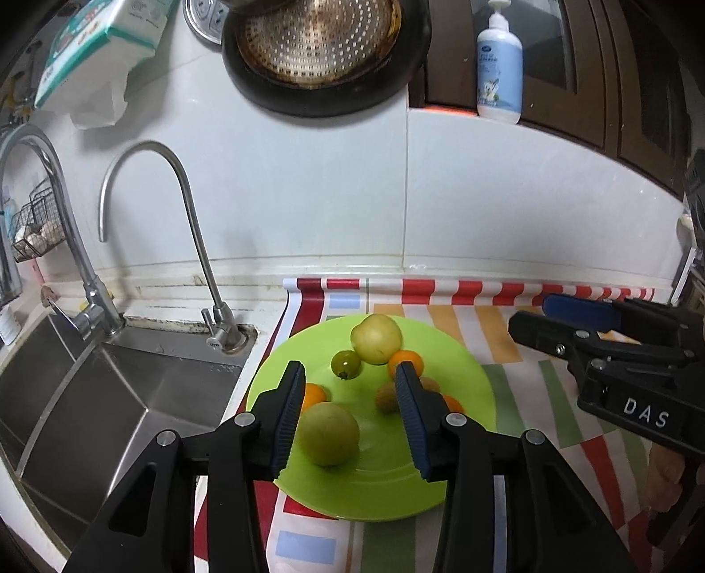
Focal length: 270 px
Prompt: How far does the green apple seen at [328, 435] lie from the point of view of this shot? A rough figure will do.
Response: around 17 cm

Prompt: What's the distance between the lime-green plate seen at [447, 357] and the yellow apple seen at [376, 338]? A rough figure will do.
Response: around 8 cm

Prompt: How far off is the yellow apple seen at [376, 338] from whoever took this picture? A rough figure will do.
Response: around 25 cm

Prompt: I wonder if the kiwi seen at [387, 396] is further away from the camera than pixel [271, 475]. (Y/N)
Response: Y

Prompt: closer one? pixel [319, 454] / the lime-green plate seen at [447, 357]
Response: pixel [319, 454]

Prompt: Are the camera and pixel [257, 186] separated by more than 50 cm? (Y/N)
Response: N

